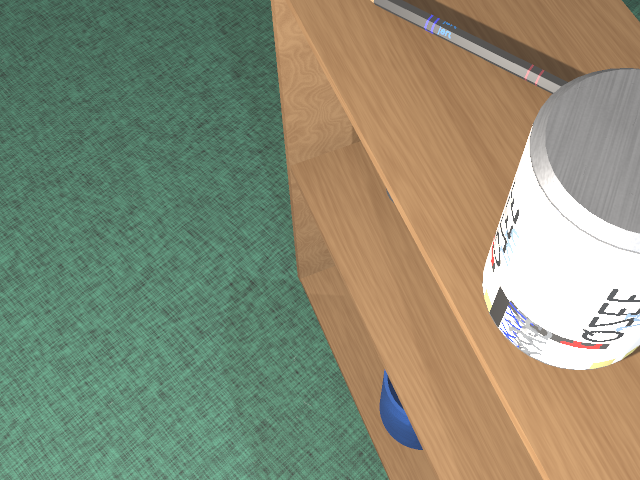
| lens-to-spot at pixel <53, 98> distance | 93.4 cm |
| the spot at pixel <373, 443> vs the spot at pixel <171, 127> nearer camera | the spot at pixel <373, 443> |
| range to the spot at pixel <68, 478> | 72.5 cm |
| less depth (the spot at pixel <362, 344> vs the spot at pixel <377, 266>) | the spot at pixel <377, 266> |
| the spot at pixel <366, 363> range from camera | 76.4 cm |
